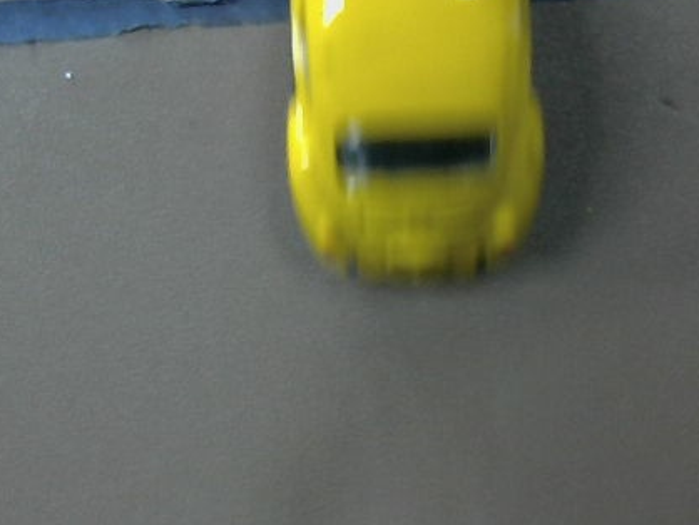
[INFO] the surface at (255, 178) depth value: 16 centimetres
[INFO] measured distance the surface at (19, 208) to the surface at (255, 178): 5 centimetres
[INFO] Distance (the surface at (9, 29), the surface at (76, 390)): 8 centimetres
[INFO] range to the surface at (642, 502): 15 centimetres
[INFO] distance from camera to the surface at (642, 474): 15 centimetres
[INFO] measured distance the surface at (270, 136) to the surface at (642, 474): 10 centimetres
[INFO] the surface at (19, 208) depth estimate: 17 centimetres
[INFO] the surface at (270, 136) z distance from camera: 16 centimetres
